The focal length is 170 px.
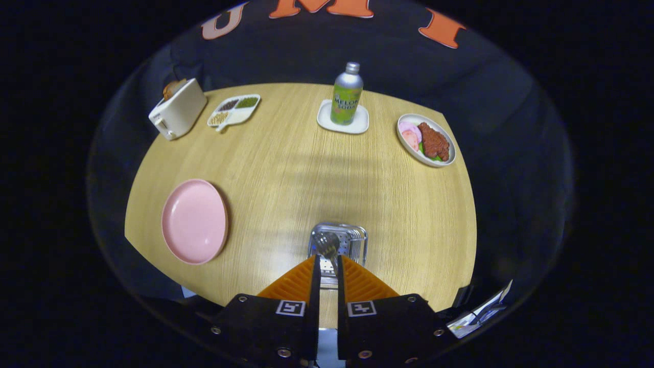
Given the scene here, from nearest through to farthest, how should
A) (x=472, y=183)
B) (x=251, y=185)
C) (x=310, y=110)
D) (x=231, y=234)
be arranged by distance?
(x=231, y=234), (x=251, y=185), (x=310, y=110), (x=472, y=183)

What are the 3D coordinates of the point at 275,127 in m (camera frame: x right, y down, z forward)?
(-0.140, -0.185, 0.379)

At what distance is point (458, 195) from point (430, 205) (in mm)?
109

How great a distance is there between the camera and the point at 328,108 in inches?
16.21

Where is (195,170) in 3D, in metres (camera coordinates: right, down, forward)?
(-0.341, -0.058, 0.320)

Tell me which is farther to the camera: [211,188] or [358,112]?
[358,112]

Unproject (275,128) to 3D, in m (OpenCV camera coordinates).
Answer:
(-0.138, -0.181, 0.378)

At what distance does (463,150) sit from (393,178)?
501 mm

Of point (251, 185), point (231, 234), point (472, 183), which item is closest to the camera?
point (231, 234)

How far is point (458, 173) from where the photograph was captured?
367 millimetres

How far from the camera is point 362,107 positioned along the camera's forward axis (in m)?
0.414

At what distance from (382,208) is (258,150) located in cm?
30.7

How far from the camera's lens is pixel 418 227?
0.305m

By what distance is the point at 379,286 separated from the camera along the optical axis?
87 millimetres

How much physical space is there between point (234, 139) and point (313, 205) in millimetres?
282

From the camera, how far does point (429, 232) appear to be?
301mm

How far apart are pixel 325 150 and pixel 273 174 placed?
12.7 centimetres

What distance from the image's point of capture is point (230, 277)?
24.3 cm

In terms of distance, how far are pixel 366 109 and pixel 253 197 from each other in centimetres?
39.1

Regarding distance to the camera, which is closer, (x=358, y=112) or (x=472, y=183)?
(x=358, y=112)

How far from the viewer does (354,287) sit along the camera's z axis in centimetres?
9.0

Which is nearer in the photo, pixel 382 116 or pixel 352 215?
pixel 352 215

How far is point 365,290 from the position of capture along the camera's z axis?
8.6 cm
